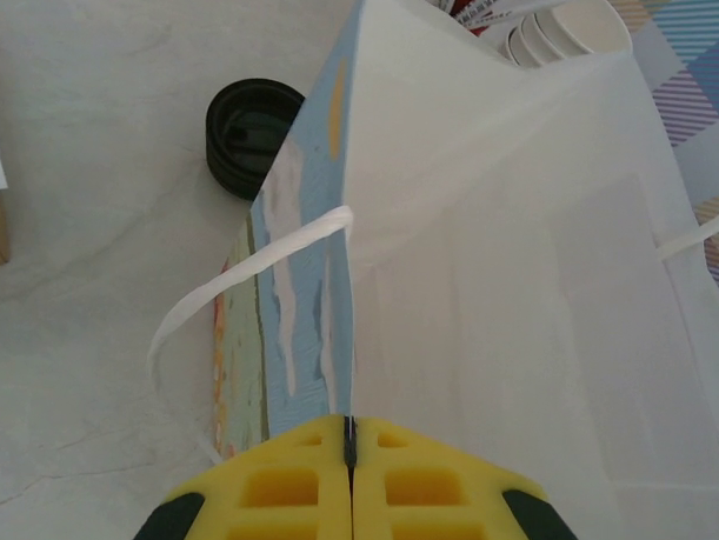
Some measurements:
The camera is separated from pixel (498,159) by 9.6 in.
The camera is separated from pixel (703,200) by 26.1 in.
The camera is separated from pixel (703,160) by 25.6 in.
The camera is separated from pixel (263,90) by 14.4 in.
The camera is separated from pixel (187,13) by 17.4 in.
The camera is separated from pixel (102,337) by 12.2 in.
